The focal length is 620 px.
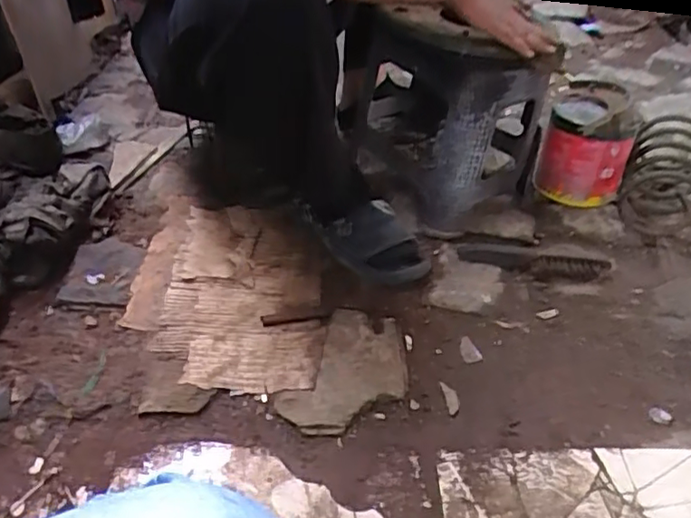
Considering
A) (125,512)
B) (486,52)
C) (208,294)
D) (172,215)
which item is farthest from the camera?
(172,215)

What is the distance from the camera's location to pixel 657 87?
1496 millimetres

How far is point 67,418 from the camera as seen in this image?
2.582 ft

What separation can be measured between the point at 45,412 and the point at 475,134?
2.365ft

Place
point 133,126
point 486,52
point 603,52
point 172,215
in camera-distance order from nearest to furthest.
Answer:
point 486,52, point 172,215, point 133,126, point 603,52

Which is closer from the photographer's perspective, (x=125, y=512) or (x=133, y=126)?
(x=125, y=512)

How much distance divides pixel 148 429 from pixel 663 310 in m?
0.760

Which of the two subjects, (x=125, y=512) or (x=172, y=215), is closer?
(x=125, y=512)

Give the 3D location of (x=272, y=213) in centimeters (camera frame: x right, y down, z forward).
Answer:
(-12.8, -7.9, 106.9)

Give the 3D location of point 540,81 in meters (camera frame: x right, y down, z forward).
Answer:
(0.289, -0.265, 0.933)

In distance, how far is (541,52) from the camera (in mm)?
888

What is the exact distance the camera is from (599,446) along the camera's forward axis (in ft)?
2.601

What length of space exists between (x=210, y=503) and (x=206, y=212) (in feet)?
2.645

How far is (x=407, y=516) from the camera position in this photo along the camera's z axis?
73.0 centimetres

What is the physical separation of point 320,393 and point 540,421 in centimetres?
29.2

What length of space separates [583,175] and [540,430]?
48.0cm

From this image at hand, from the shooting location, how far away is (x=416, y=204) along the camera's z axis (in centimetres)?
108.2

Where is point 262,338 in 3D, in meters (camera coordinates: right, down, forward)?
(-0.120, 0.114, 0.884)

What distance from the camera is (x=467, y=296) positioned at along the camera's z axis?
3.199 feet

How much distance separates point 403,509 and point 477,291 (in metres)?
0.374

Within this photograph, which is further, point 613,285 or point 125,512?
point 613,285

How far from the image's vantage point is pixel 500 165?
1.181 metres

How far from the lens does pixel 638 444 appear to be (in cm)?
79.4
